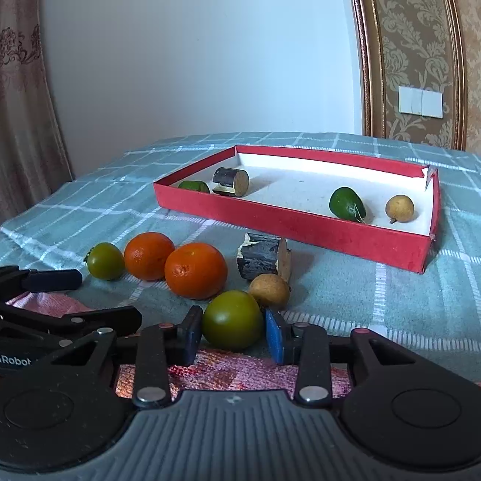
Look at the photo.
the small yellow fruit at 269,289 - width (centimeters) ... 2.6
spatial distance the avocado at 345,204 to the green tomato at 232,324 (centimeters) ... 17.7
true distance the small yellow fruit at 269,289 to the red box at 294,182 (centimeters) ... 22.4
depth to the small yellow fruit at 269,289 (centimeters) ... 16.9
